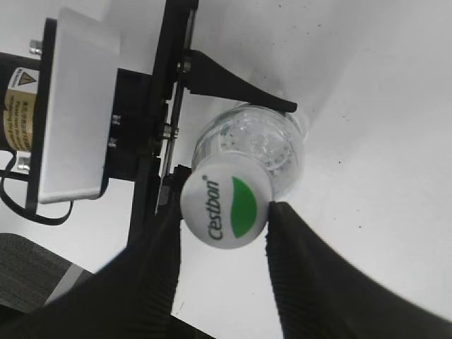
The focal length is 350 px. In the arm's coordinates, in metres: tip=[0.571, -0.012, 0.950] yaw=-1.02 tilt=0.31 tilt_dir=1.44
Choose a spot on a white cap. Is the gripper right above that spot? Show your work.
White cap: pixel (226, 203)
Where the gripper would land: (224, 229)
Error right in the image ≈ 0.001 m
Error up in the image ≈ 0.012 m
Image right, in the arm's axes = (cos(yaw), sin(yaw)) = (cos(-1.02), sin(-1.02)) = (0.523, -0.852)
Image up, in the arm's axes = (-sin(yaw), cos(yaw)) = (0.852, 0.523)
Move = error right × image right + error up × image up = 0.001 × (0.523, -0.852) + 0.012 × (0.852, 0.523) = (0.011, 0.005) m
Goal = tip + move = (0.571, -0.012) + (0.011, 0.005) = (0.582, -0.007) m
Distance to move = √(0.011² + 0.005²) = 0.012 m
Lined up (within 0.02 m)? 0.012 < 0.02, so yes
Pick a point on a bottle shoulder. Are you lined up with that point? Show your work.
Bottle shoulder: pixel (265, 145)
Where the gripper would land: (224, 229)
Error right in the image ≈ 0.007 m
Error up in the image ≈ 0.018 m
Image right, in the arm's axes = (cos(yaw), sin(yaw)) = (cos(-1.02), sin(-1.02)) = (0.523, -0.852)
Image up, in the arm's axes = (-sin(yaw), cos(yaw)) = (0.852, 0.523)
Move = error right × image right + error up × image up = 0.007 × (0.523, -0.852) + 0.018 × (0.852, 0.523) = (0.019, 0.003) m
Goal = tip + move = (0.571, -0.012) + (0.019, 0.003) = (0.590, -0.009) m
Distance to move = √(0.019² + 0.003²) = 0.019 m
Lined up (within 0.02 m)? 0.019 < 0.02, so yes
